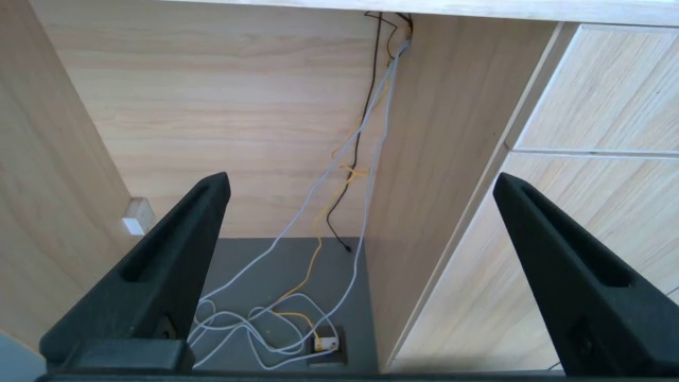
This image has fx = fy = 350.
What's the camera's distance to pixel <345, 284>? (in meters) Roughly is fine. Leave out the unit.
1.14
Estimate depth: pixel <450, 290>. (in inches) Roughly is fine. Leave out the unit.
23
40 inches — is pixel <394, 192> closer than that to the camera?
yes
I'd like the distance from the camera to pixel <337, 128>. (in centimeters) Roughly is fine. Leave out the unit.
93
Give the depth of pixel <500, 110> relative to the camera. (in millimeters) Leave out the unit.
373
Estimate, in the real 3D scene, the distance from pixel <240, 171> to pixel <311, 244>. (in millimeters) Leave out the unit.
358
